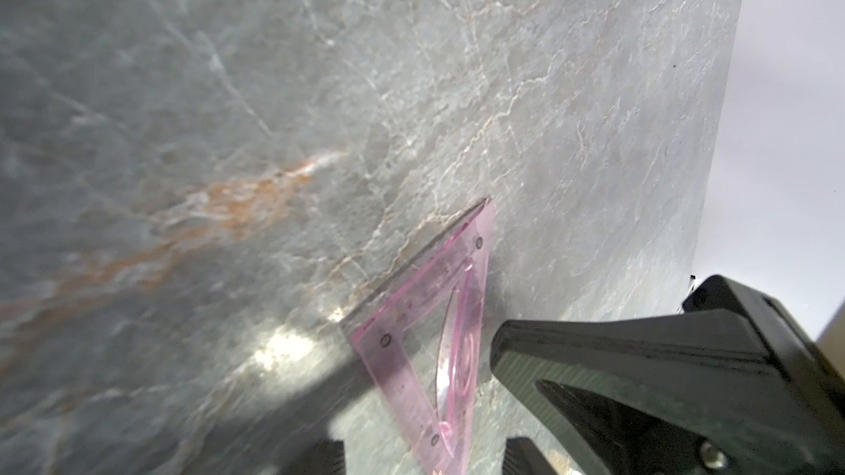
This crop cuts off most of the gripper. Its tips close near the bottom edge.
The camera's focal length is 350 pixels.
which direction should the robot hand go, and how much, to face the purple triangle ruler straight on
Answer in inches.
right 0.3 inches, then up 1.2 inches

How far forward must the end effector still travel before its fingertips come level with the purple triangle ruler (inches)?
1.5 inches

